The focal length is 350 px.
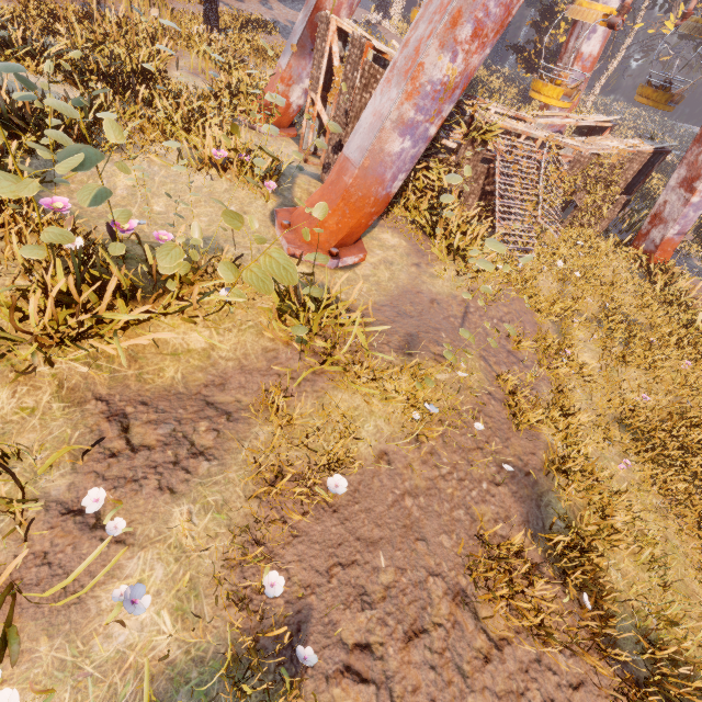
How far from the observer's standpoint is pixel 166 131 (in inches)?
408

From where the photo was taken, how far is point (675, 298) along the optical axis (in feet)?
43.5

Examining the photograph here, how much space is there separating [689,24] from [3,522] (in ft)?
74.8

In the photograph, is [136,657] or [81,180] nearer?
[136,657]

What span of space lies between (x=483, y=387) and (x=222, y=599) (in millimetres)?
5735

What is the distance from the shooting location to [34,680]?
2.86 metres

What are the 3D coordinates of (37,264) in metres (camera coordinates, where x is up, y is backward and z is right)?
(1.29, -5.25, -4.68)

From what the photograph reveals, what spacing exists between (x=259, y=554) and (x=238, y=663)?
3.07ft

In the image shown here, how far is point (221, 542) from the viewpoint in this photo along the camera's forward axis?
12.8 ft

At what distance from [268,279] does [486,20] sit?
6.55 meters

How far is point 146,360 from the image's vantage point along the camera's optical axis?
5613 millimetres

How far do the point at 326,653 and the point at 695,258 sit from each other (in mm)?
25775

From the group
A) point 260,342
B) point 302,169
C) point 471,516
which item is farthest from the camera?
point 302,169

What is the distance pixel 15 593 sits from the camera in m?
3.12

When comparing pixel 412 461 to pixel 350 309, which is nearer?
pixel 412 461

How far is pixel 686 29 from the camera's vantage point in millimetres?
12836

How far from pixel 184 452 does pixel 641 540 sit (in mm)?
7289

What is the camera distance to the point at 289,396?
17.7ft

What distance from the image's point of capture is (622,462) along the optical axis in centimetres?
725

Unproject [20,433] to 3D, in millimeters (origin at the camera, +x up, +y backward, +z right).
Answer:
(-1011, -4285, -4037)

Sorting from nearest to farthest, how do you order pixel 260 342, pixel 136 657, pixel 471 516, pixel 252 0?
pixel 136 657 < pixel 471 516 < pixel 260 342 < pixel 252 0

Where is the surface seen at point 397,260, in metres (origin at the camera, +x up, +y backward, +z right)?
(2.58, -9.99, 1.33)

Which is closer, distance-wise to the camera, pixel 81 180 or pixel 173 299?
pixel 173 299
